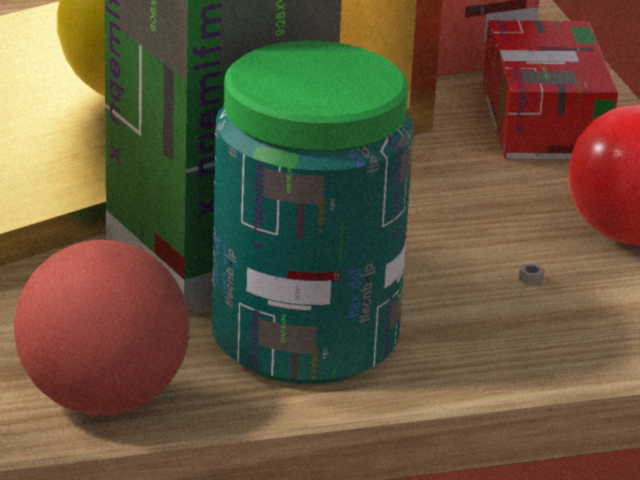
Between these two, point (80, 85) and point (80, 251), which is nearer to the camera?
point (80, 251)

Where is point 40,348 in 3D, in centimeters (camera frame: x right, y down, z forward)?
(-10.3, 4.0, 84.2)

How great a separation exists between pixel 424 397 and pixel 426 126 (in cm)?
23.1

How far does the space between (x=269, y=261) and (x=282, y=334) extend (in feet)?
0.105

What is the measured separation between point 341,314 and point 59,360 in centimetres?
11.3

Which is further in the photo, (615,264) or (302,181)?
(615,264)

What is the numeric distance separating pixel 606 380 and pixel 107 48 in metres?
0.246

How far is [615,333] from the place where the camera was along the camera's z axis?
3.092 feet

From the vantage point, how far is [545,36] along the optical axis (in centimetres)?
111.0

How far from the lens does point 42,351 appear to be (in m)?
0.841

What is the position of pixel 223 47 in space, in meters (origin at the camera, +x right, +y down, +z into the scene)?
(-0.038, -0.075, 0.892)

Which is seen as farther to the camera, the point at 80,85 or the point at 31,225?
the point at 80,85

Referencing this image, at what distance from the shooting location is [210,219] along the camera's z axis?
927 mm

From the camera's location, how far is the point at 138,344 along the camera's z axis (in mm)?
838

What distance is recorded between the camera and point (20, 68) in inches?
43.38

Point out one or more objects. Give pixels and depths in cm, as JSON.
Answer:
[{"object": "box", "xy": [544, 85], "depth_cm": 106.2}, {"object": "nut", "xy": [531, 274], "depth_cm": 97.1}]

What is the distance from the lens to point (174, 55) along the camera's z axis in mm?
893

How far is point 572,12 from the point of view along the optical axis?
302.4cm
